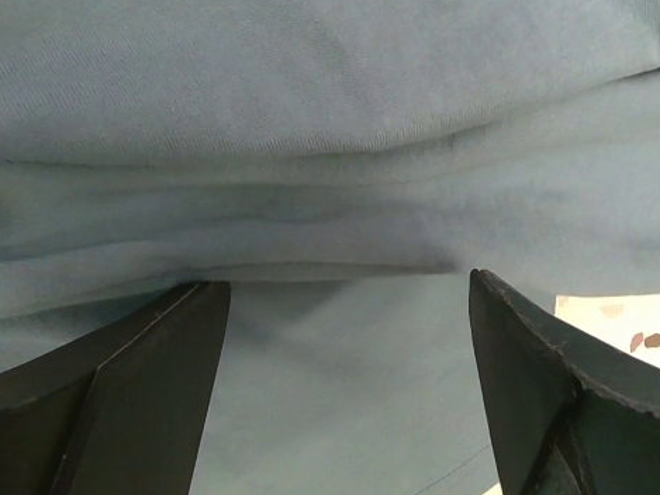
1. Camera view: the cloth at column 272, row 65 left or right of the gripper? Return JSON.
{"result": "left"}
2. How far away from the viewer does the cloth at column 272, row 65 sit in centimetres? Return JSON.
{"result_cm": 12.0}
